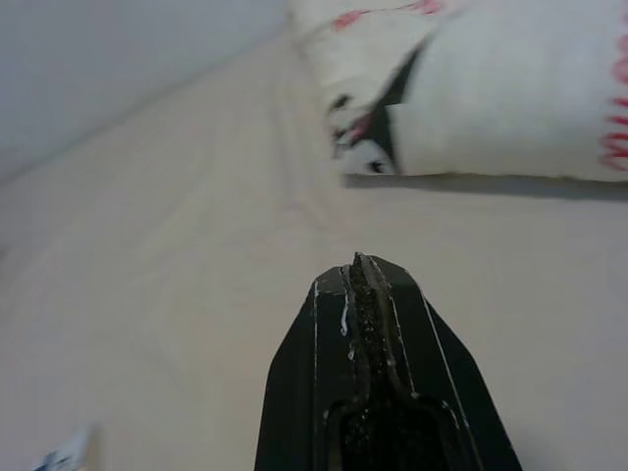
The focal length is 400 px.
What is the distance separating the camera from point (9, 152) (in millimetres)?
909

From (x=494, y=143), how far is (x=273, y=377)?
0.256 meters

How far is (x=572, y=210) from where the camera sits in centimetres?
27.0

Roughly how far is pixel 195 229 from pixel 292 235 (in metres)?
0.144

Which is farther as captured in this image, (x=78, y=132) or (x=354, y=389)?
(x=78, y=132)

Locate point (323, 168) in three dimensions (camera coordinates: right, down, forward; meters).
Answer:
(0.006, -0.075, 0.422)

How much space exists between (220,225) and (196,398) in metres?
0.194

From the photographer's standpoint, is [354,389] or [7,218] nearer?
[354,389]

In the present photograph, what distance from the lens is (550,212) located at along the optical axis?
0.276m

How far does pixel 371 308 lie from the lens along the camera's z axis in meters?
0.073

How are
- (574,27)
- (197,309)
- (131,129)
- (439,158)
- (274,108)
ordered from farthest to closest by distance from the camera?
(131,129), (274,108), (197,309), (439,158), (574,27)

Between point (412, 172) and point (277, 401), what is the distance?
0.968ft

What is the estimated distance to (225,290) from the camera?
379 mm

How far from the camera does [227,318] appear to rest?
1.167ft

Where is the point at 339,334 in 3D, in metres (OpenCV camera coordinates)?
(0.004, 0.017, 0.068)

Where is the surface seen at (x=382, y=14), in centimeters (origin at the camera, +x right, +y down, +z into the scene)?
(7.7, -26.7, 46.4)

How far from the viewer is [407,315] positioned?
0.233 feet

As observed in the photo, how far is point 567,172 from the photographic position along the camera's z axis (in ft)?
0.852

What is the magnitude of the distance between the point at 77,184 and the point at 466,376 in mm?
882

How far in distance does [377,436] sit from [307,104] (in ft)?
1.640

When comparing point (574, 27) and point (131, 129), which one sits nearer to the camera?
point (574, 27)

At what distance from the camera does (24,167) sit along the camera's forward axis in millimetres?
935

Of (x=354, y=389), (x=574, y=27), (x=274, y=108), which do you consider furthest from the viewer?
(x=274, y=108)
